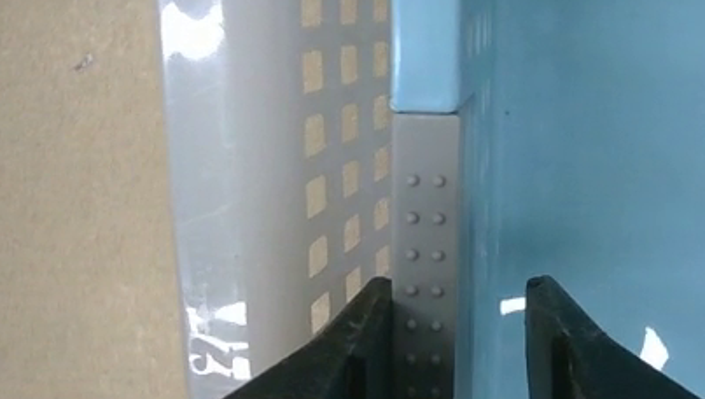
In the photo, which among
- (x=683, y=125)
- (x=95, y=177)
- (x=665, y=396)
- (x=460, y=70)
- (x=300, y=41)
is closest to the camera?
(x=665, y=396)

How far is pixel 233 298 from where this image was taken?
23.6cm

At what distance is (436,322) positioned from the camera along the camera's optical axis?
0.12 meters

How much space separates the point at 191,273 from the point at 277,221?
0.105ft

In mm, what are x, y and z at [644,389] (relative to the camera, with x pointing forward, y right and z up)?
(85, 34, -22)

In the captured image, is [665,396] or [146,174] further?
[146,174]

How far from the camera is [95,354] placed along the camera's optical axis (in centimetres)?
25.1

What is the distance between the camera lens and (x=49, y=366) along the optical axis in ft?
0.84

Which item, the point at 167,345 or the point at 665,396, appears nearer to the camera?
the point at 665,396

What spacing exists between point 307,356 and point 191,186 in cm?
13.5

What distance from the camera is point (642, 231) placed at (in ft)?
0.66

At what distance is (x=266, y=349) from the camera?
237 mm

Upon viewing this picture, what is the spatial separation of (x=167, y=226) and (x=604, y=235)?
12.8 cm

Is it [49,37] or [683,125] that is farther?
[49,37]

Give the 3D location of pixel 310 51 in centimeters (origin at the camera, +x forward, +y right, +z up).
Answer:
(21.5, -1.1, 4.1)

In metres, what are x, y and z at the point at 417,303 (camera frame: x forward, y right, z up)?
(0.124, 0.011, -0.017)

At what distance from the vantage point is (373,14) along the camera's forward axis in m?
0.21

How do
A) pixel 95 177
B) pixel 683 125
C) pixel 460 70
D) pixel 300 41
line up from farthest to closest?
pixel 95 177 > pixel 300 41 > pixel 683 125 > pixel 460 70

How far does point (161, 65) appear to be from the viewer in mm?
224

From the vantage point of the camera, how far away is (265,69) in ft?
0.71

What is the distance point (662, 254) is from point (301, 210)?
0.10m
